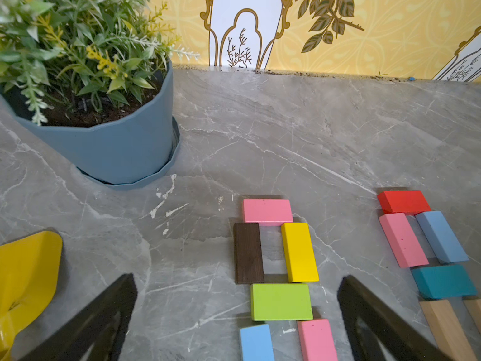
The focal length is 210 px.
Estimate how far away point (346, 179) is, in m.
0.313
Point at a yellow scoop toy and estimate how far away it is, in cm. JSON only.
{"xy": [13, 291], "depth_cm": 17.9}
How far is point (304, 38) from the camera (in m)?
0.411
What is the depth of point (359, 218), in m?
0.284
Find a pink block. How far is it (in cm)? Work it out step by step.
Pixel: (267, 210)
Edge pixels: (242, 212), (291, 212)
Apparent size = 291 - 242 = 49 px
Physical size ≈ 6.1 cm
Distance from the camera = focal length * physical size / apparent size = 210 * 6.1 / 49 = 26.1 cm
